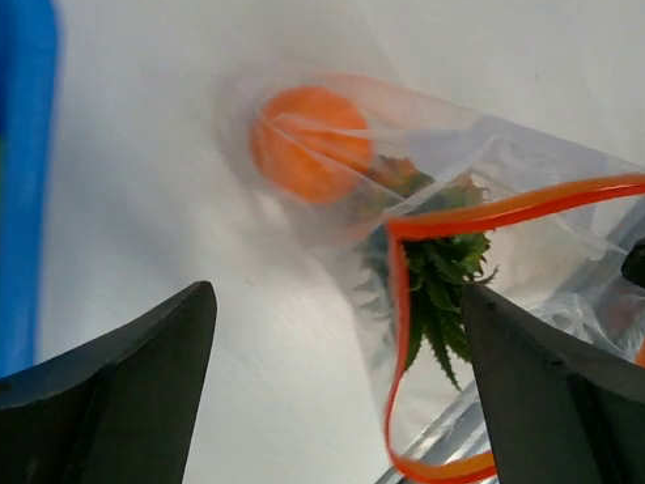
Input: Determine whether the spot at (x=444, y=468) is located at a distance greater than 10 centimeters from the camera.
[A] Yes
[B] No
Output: [A]
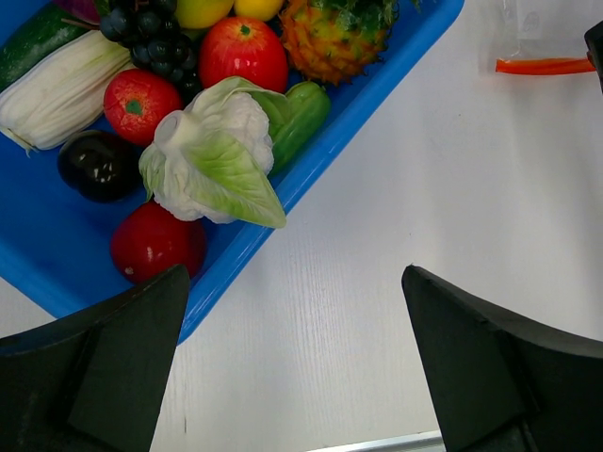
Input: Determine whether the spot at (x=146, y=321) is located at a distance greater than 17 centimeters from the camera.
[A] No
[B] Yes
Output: [A]
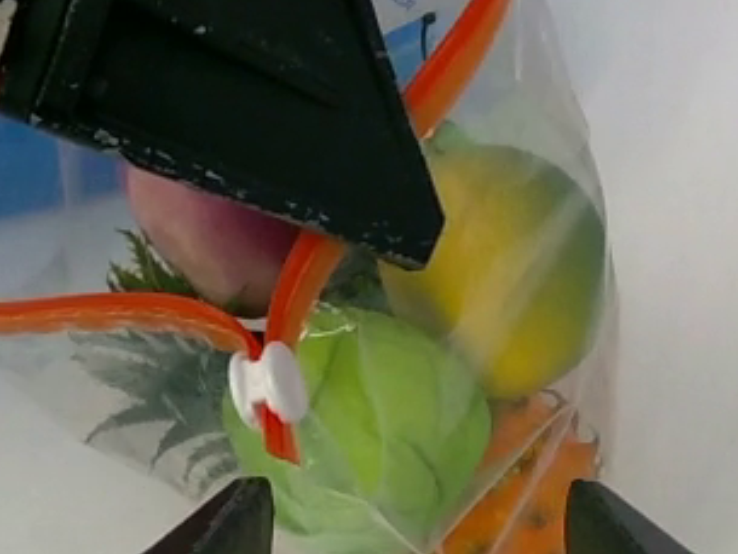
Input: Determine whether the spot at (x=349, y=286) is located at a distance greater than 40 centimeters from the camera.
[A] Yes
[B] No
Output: [B]
